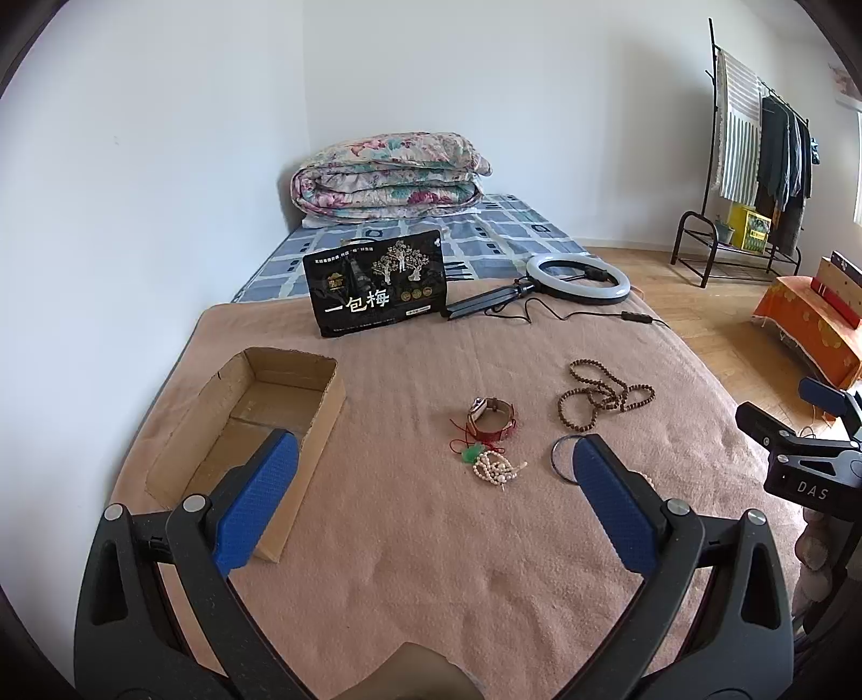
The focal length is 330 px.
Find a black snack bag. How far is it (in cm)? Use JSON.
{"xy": [363, 285], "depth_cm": 53.8}
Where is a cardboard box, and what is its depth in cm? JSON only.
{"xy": [264, 390], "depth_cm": 43.6}
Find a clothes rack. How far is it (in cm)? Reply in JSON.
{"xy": [695, 234], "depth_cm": 146.4}
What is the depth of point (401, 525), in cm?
29.0
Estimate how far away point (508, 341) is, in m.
0.534
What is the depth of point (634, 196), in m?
1.618
